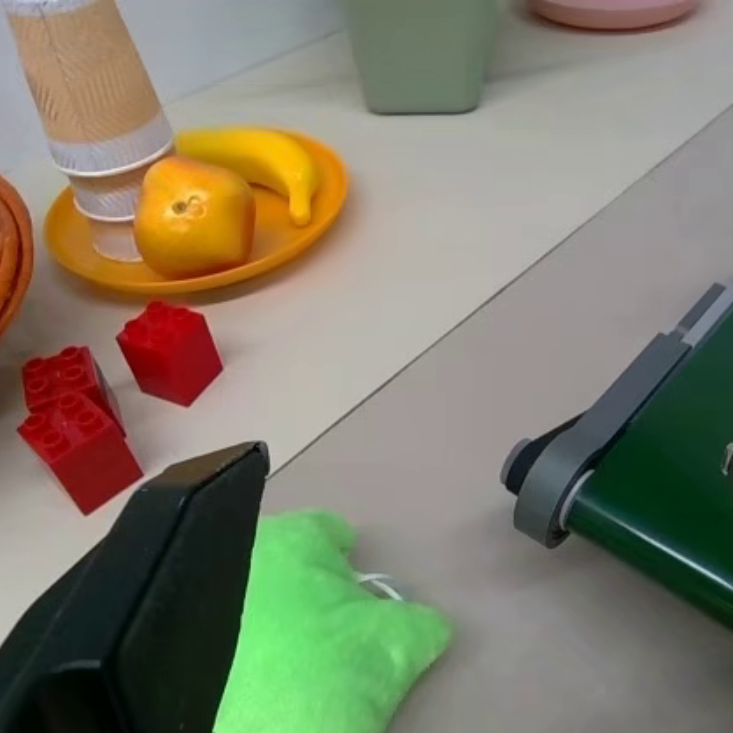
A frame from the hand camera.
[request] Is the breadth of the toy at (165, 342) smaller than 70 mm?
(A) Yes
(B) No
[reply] A
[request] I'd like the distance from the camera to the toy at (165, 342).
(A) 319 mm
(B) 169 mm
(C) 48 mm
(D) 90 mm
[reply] A
